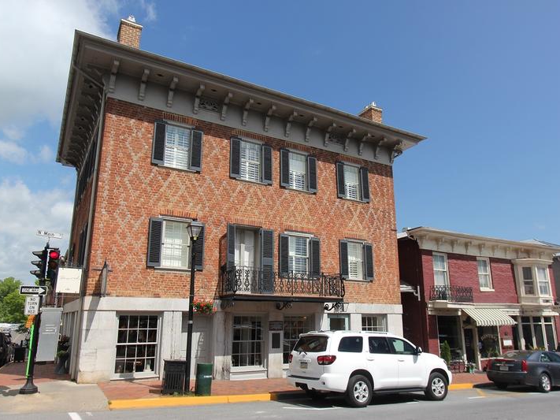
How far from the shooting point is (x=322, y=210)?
18.5 m

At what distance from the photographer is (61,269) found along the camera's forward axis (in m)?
13.5

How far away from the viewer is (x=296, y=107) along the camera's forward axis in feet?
58.0

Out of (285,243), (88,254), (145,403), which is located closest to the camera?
(145,403)

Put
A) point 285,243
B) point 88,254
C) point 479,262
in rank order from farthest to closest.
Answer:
point 479,262
point 285,243
point 88,254

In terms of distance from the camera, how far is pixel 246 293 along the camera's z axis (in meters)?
14.9

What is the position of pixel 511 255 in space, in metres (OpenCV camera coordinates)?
(12.70, 2.51, 24.92)

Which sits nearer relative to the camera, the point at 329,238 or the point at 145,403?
the point at 145,403

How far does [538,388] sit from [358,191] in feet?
31.9

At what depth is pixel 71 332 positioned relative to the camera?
16.1 m

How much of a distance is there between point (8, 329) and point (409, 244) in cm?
5594

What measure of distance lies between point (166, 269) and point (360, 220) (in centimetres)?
888

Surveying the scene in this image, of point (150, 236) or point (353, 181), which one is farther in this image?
point (353, 181)

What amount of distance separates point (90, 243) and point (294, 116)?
905 cm

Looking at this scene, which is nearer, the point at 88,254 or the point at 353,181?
the point at 88,254

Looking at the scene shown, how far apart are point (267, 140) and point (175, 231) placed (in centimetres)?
535

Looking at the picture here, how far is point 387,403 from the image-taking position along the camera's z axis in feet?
37.8

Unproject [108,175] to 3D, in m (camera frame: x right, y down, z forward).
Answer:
(-5.51, -1.11, 14.20)

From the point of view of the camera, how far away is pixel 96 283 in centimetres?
1338

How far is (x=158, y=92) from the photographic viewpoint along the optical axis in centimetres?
1559

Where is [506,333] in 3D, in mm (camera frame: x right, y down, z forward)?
(11585, 6320, 23204)

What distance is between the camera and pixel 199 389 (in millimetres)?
11347

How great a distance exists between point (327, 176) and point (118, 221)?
8.85m
